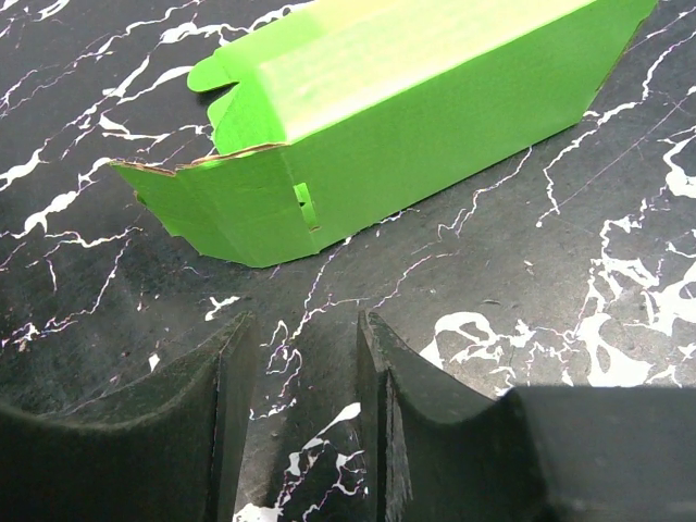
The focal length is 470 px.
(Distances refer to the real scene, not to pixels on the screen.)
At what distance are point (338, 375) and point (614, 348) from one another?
10.0 centimetres

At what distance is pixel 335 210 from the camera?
0.164 metres

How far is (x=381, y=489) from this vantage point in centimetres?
9.5

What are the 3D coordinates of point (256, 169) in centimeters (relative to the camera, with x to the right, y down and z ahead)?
(-2.5, -2.5, 12.8)

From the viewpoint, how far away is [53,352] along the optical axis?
19.3cm

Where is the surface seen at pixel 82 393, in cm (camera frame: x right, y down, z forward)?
(-10.8, 5.4, 18.6)

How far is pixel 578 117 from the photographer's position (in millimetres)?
192

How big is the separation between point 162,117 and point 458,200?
0.494ft

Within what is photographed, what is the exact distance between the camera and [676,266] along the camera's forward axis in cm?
18.0

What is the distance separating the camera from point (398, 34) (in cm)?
12.7

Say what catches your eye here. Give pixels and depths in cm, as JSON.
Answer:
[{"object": "box", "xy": [390, 109], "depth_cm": 12.9}]

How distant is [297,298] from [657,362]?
133 mm

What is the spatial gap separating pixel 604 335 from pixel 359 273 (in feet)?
0.305

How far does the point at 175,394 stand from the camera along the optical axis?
79 mm

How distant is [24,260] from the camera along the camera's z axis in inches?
8.33

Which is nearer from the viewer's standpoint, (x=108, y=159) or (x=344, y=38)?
(x=344, y=38)

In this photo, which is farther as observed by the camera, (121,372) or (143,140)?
(143,140)

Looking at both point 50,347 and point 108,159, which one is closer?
point 50,347
